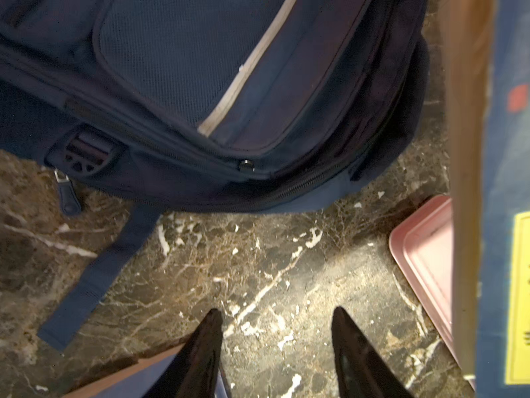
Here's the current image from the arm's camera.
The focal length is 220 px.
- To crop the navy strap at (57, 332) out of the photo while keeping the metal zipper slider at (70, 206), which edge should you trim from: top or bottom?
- bottom
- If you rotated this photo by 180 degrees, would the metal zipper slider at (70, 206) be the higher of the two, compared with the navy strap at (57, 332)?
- no
